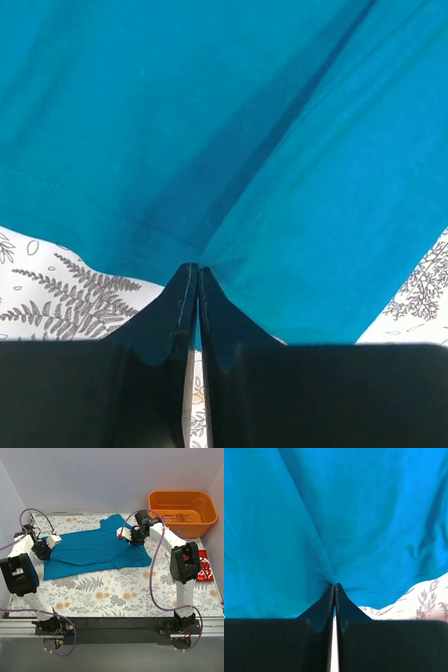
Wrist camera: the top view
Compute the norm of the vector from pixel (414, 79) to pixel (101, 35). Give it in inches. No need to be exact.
About 5in.
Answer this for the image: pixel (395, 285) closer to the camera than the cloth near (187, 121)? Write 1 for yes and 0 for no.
0
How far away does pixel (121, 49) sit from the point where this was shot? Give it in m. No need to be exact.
About 0.17m.
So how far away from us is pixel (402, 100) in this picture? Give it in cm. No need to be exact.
About 18cm.
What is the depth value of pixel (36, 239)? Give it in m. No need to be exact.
About 0.20m.
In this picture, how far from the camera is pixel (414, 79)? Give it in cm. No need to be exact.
About 17cm.
